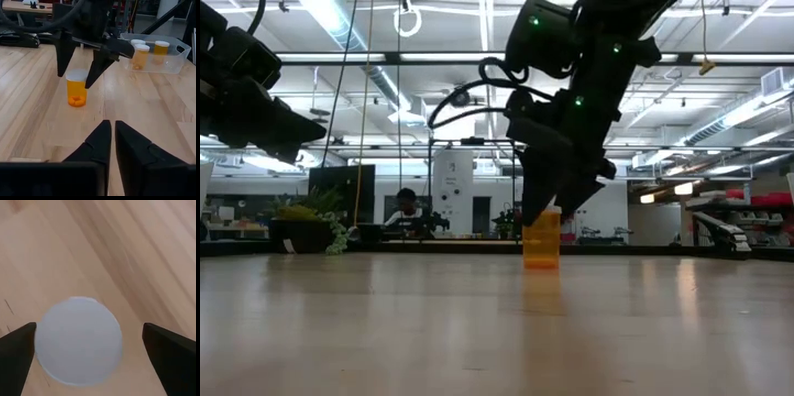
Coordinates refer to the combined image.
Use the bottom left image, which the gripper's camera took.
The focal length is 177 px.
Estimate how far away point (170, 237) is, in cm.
17.1
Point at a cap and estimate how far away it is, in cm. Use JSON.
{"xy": [79, 339], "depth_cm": 9.0}
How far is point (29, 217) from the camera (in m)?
0.170
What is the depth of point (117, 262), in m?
0.167
